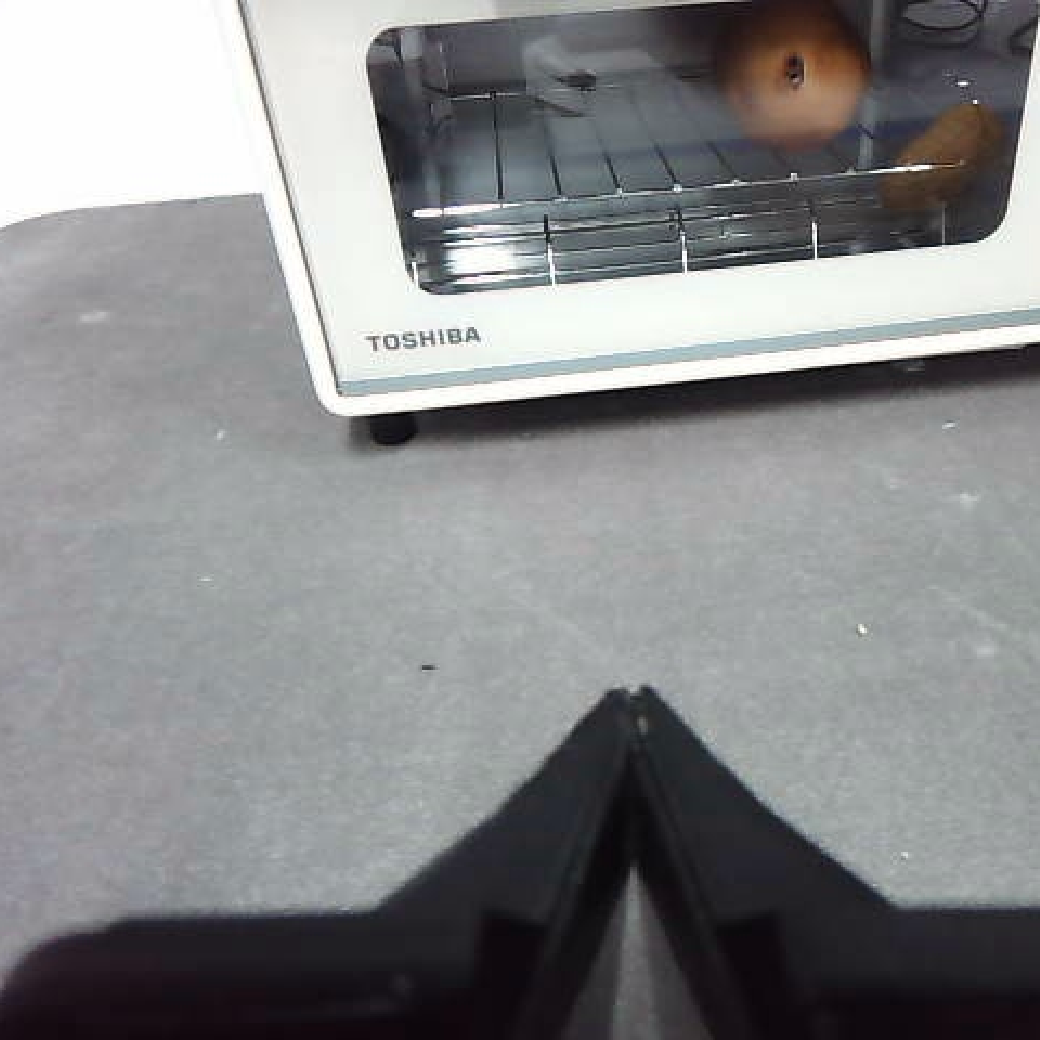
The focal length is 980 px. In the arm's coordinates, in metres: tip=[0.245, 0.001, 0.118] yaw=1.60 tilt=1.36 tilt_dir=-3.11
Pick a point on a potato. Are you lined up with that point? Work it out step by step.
Potato: at (791, 72)
Where the gripper would land if lowered vertically: below the picture
Offset right in the picture ≈ 0.058 m
Offset up in the picture ≈ 0.282 m
Picture right, in the arm's axes = (cos(yaw), sin(yaw)) = (cos(1.60), sin(1.60)) = (-0.029, 1.000)
Picture up, in the arm's axes = (-sin(yaw), cos(yaw)) = (-1.000, -0.029)
Move = offset right * picture right + offset up * picture up = 0.058 * (-0.029, 1.000) + 0.282 * (-1.000, -0.029) = (-0.284, 0.050) m
New position = tip + move = (0.245, 0.001) + (-0.284, 0.050) = (-0.039, 0.051) m
Distance to move = sqrt((-0.284)^2 + 0.050^2) = 0.288 m
Lined up (within 0.02 m)? 0.288 >= 0.02, so no
